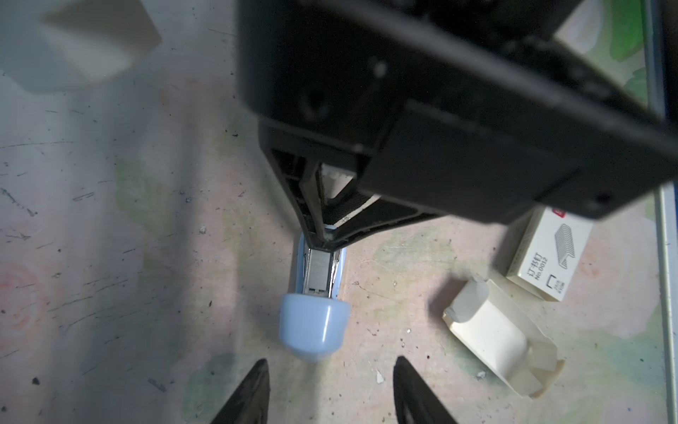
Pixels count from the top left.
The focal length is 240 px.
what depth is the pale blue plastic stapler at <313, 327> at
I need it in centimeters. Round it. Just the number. 11
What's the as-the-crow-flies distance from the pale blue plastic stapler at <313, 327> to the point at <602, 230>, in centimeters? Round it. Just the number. 20
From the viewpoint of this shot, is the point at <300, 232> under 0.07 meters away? no
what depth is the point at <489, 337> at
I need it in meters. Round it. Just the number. 0.15
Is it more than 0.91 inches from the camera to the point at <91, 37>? yes
